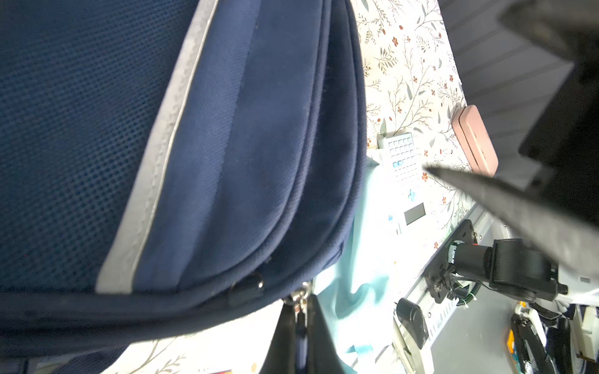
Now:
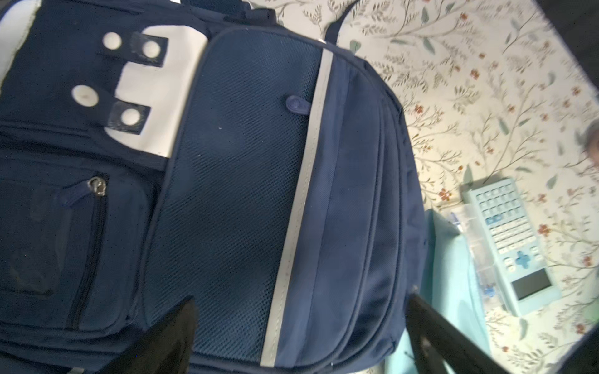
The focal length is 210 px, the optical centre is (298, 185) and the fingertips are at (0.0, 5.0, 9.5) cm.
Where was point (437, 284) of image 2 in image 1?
[360, 208]
